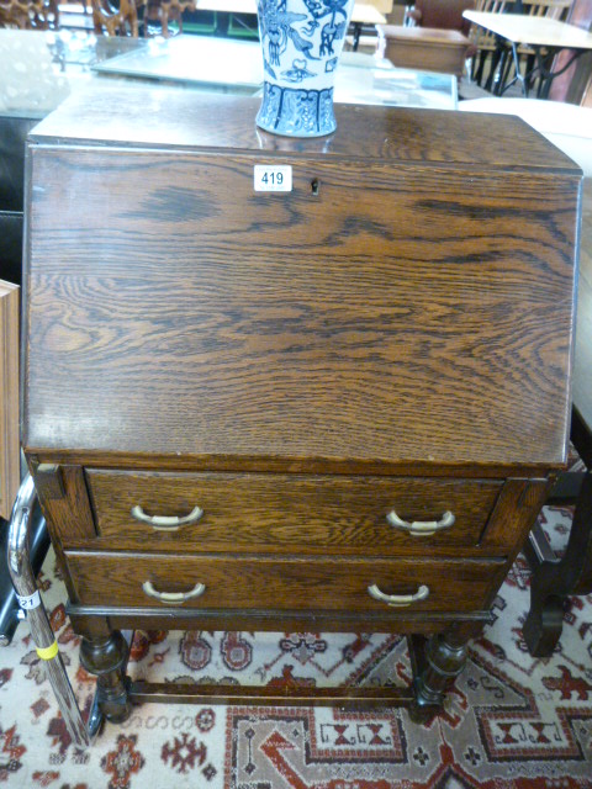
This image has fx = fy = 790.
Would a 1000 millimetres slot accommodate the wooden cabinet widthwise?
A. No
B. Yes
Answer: B
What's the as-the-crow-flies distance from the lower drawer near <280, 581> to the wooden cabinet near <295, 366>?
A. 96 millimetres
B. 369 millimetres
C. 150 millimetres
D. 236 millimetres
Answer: B
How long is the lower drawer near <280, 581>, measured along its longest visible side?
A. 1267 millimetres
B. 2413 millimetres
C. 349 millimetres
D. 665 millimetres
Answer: D
